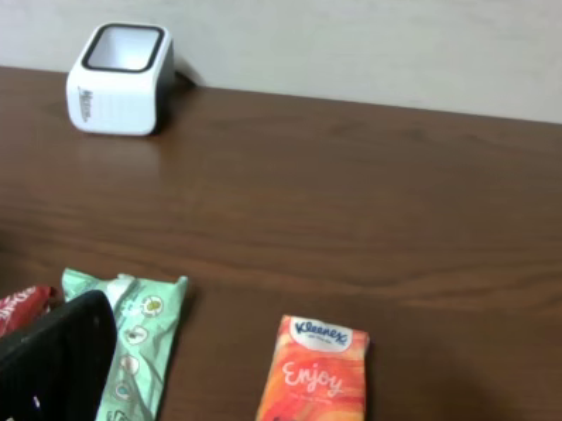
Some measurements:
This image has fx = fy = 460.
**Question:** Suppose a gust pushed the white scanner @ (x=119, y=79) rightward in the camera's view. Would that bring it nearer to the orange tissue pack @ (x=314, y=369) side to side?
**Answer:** yes

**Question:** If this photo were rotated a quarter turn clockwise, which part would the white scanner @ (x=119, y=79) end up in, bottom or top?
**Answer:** top

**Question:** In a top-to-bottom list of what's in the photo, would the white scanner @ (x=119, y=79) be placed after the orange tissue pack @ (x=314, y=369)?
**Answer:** no

